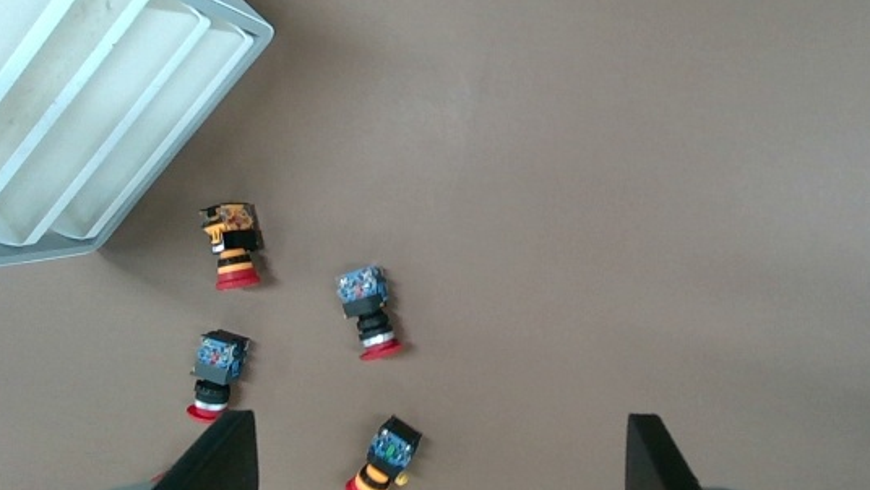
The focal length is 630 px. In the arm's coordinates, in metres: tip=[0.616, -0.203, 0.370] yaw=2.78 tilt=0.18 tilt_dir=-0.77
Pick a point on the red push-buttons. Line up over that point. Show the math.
Red push-buttons: pixel (370, 309)
Going straight down, the gripper lands at: (543, 275)
Offset right in the image ≈ -0.146 m
Offset up in the image ≈ -0.025 m
Image right, in the arm's axes = (cos(yaw), sin(yaw)) = (cos(2.78), sin(2.78)) = (-0.935, 0.354)
Image up, in the arm's axes = (-sin(yaw), cos(yaw)) = (-0.354, -0.935)
Move = offset right × image right + offset up × image up = -0.146 × (-0.935, 0.354) + (-0.025) × (-0.354, -0.935) = (0.145, -0.028) m
Goal = tip + move = (0.616, -0.203) + (0.145, -0.028) = (0.761, -0.231) m
Distance to move = √(0.145² + (-0.028)²) = 0.148 m
Already lined up (within 0.02 m)? 0.148 ≥ 0.02, so no
